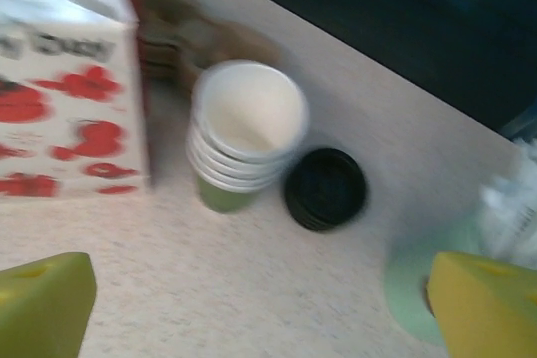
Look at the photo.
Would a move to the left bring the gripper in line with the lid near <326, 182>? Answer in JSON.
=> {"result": false}
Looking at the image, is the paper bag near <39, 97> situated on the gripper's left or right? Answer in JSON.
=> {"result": "left"}
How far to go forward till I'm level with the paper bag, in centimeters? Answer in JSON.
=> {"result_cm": 17.4}
